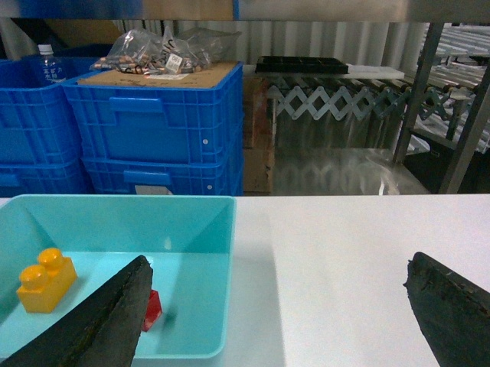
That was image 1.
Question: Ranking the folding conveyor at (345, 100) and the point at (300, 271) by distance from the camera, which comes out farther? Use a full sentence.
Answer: Of the folding conveyor at (345, 100) and the point at (300, 271), the one farther from the camera is the folding conveyor at (345, 100).

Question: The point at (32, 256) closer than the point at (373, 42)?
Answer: Yes.

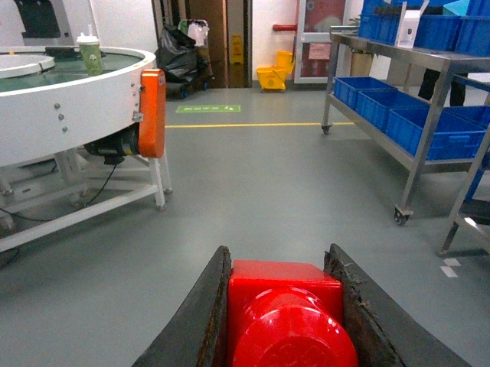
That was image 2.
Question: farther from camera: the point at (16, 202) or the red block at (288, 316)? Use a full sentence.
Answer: Comparing the red block at (288, 316) and the point at (16, 202), the more distant object is the point at (16, 202).

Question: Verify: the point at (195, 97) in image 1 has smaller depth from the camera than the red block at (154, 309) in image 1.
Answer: No.

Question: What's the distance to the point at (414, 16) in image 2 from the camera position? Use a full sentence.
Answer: From the lens, the point at (414, 16) in image 2 is about 69.5 inches away.

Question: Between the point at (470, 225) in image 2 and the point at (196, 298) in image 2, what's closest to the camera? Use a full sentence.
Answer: In the depth comparison of the point at (470, 225) in image 2 and the point at (196, 298) in image 2, the closer one is the point at (196, 298) in image 2.

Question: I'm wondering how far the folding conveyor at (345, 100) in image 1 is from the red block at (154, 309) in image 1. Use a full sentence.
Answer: The red block at (154, 309) in image 1 and the folding conveyor at (345, 100) in image 1 are 55.9 inches apart.

